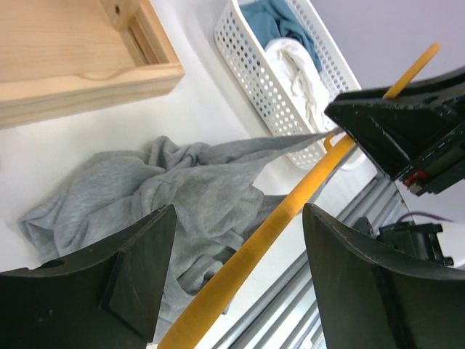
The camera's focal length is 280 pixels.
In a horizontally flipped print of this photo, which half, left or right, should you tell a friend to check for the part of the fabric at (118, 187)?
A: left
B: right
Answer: B: right
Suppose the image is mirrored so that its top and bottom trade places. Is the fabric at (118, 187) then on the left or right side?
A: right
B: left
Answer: B: left
